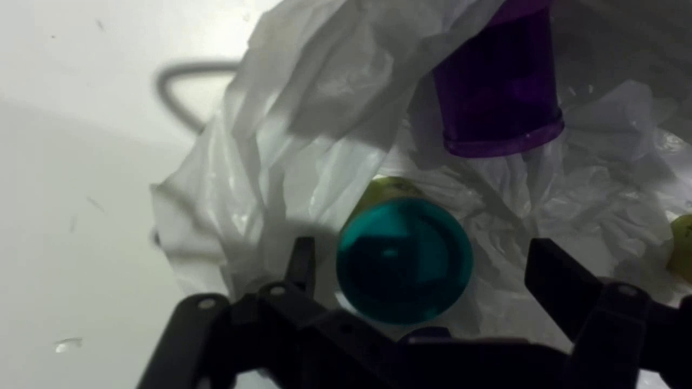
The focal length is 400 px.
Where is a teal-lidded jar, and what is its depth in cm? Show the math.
Pixel: (403, 265)
Edges: (344, 295), (461, 228)
Span in pixels = √((461 − 344)² + (295 − 228)²) = 135 px
True span ≈ 4.9 cm
Depth = focal length × true span ÷ span in pixels = 400 × 4.9 ÷ 135 = 14.5 cm
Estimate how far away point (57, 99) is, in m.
0.176
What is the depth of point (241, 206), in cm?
11.9
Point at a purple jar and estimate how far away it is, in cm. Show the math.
Pixel: (497, 92)
Edges: (435, 85), (555, 72)
Span in pixels = √((555 − 435)² + (85 − 72)²) = 121 px
True span ≈ 4.4 cm
Depth = focal length × true span ÷ span in pixels = 400 × 4.4 ÷ 121 = 14.5 cm
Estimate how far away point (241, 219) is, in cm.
12.0
